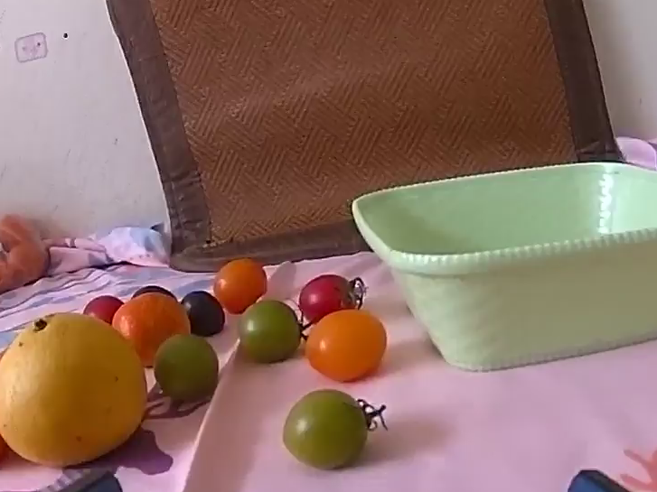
Input: Check whether the width of the orange tomato at 345,346 is under 3 inches. Write 1 for yes and 0 for no.
Output: 1
Input: What distance separates the basket at 561,261 from the orange tomato at 345,346? Round it. Spell it out.
Output: Four inches.
Input: How far does the green tomato at 269,334 sit from the woven brown cushion at 330,32? Round it. Spell it out.
Output: Thirteen inches.
Input: Which has the larger distance to the camera, the woven brown cushion at 330,32 or the orange tomato at 345,346?
Output: The woven brown cushion.
Input: Report the depth value at the basket at 561,261. Round it. Spell it out.
Output: Nine inches.
